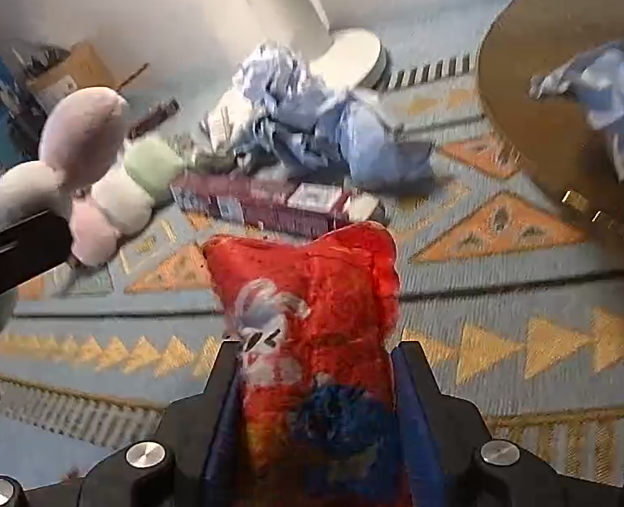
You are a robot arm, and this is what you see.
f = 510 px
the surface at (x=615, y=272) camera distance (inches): 6.9
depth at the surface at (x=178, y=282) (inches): 11.7
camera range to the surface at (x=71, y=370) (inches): 11.3
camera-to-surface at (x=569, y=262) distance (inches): 7.4
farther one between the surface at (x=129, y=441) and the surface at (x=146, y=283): surface at (x=146, y=283)
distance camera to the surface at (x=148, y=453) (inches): 3.1
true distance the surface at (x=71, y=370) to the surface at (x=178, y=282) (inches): 3.5
